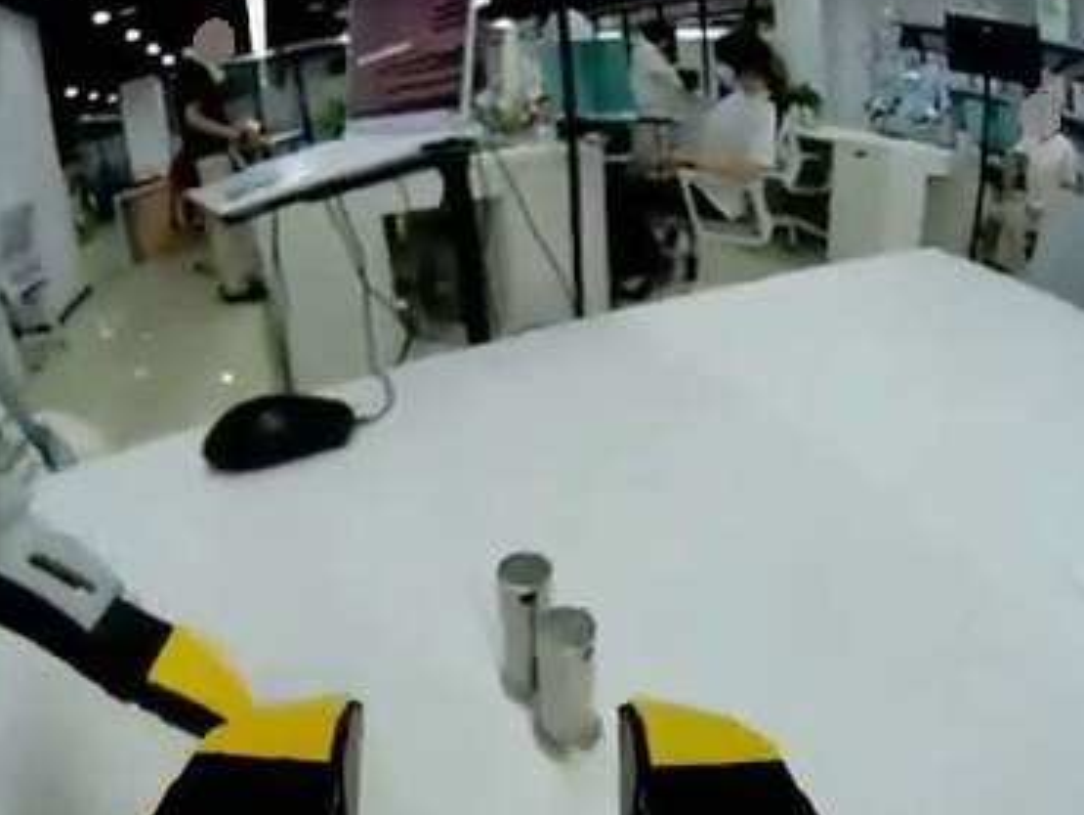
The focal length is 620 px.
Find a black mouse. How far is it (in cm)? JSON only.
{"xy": [282, 435], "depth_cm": 40.6}
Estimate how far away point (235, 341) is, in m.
2.883
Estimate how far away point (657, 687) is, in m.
0.229
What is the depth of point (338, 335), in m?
1.859
